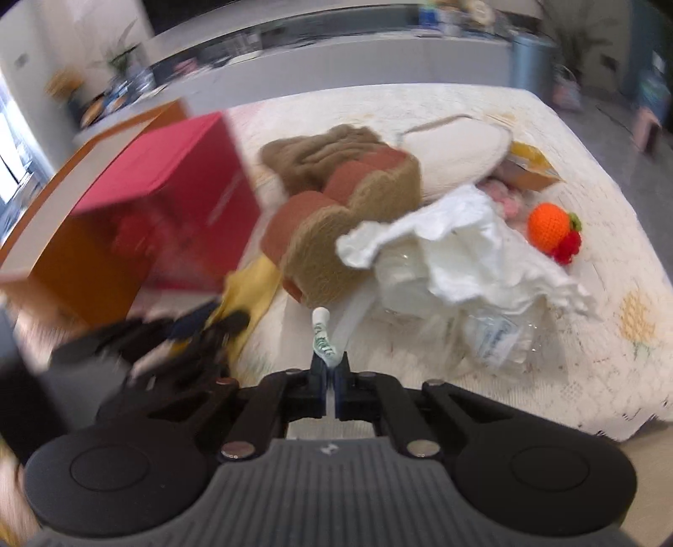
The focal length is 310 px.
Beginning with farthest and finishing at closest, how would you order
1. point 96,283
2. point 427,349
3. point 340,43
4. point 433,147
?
point 340,43
point 433,147
point 96,283
point 427,349

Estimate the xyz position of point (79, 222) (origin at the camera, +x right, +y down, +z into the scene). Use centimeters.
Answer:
(-22.1, -5.3, 20.6)

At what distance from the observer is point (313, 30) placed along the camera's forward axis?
1.42 m

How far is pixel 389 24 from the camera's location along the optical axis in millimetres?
1343

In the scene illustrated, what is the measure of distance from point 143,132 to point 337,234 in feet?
0.92

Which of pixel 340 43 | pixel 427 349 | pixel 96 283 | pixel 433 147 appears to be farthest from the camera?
pixel 340 43

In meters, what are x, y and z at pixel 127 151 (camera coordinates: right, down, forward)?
(-0.198, -0.127, 0.237)

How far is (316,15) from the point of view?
1336mm

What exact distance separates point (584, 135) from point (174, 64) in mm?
2505

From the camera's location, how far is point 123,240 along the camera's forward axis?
8.94 inches

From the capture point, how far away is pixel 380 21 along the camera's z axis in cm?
133.4

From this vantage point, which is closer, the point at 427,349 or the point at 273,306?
the point at 427,349

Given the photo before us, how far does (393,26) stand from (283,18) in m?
0.65

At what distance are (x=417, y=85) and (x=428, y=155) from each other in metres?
0.32

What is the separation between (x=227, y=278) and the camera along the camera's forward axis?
0.26m

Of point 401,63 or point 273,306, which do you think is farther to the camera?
point 401,63

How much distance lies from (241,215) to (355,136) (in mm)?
142

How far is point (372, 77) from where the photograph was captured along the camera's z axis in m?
1.43

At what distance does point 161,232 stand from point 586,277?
36.0 cm

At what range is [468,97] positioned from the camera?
434 millimetres

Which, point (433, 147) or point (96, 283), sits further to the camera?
point (433, 147)

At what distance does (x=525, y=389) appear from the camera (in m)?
0.17

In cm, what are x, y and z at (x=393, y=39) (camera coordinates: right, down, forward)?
(31.0, -124.5, 122.9)
